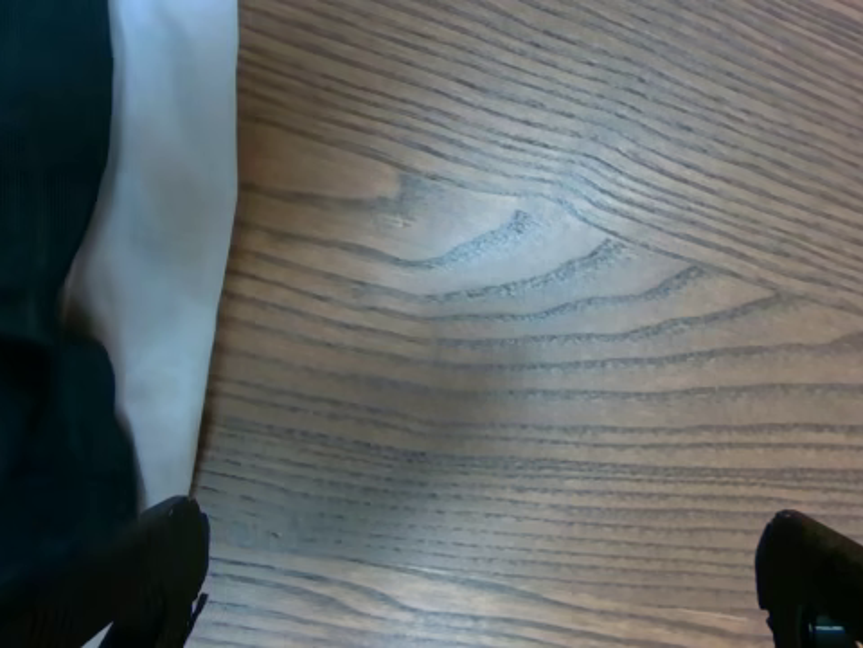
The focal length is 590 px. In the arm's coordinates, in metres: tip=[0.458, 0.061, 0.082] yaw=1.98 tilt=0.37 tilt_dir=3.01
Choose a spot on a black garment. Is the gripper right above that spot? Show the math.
Black garment: pixel (24, 488)
Where the gripper would land: (429, 393)
Offset right in the image ≈ -0.100 m
Offset up in the image ≈ -0.011 m
Image right, in the arm's axes = (cos(yaw), sin(yaw)) = (cos(1.98), sin(1.98)) = (-0.398, 0.917)
Image up, in the arm's axes = (-sin(yaw), cos(yaw)) = (-0.917, -0.398)
Move = offset right × image right + offset up × image up = -0.100 × (-0.398, 0.917) + (-0.011) × (-0.917, -0.398) = (0.050, -0.087) m
New position = tip + move = (0.458, 0.061) + (0.050, -0.087) = (0.508, -0.026) m
Length of the move = √(0.050² + (-0.087)²) = 0.100 m
Lined up (within 0.02 m)? 0.100 ≥ 0.02, so no
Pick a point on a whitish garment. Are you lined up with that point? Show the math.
Whitish garment: pixel (144, 287)
Where the gripper would land: (429, 393)
Offset right in the image ≈ -0.071 m
Offset up in the image ≈ 0.035 m
Image right, in the arm's axes = (cos(yaw), sin(yaw)) = (cos(1.98), sin(1.98)) = (-0.398, 0.917)
Image up, in the arm's axes = (-sin(yaw), cos(yaw)) = (-0.917, -0.398)
Move = offset right × image right + offset up × image up = -0.071 × (-0.398, 0.917) + 0.035 × (-0.917, -0.398) = (-0.004, -0.079) m
New position = tip + move = (0.458, 0.061) + (-0.004, -0.079) = (0.454, -0.018) m
Length of the move = √((-0.004)² + (-0.079)²) = 0.079 m
Lined up (within 0.02 m)? 0.079 ≥ 0.02, so no
